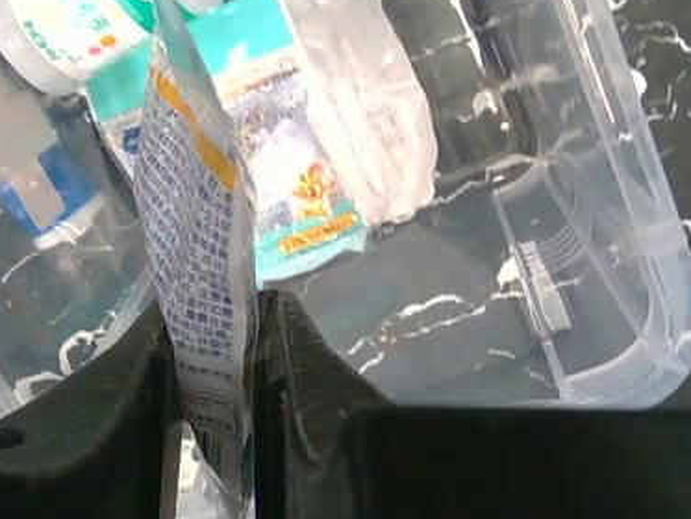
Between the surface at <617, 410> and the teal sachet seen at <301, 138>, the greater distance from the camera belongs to the teal sachet seen at <301, 138>.
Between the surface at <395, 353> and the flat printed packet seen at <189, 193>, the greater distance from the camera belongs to the surface at <395, 353>.
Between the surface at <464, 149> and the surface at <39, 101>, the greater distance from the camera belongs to the surface at <464, 149>.
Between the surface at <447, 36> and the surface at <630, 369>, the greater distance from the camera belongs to the surface at <447, 36>.
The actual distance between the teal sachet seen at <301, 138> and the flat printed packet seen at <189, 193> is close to 13.4 cm.
